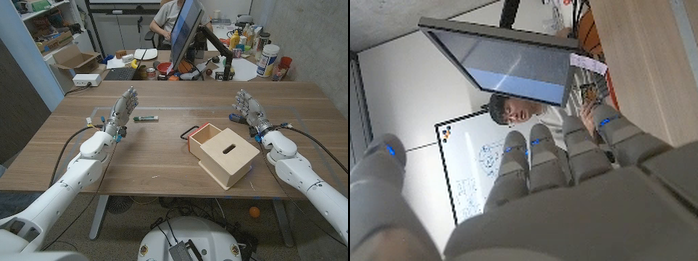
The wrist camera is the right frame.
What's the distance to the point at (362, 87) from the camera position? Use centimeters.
It's about 232.7 centimeters away.
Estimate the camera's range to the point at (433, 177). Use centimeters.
I'd estimate 228.2 centimeters.
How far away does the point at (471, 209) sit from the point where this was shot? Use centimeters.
It's about 206.6 centimeters away.
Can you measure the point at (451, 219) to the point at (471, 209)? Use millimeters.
It's about 308 millimeters.
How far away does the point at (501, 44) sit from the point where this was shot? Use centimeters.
The depth is 66.5 centimeters.
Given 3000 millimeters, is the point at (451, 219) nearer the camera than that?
yes
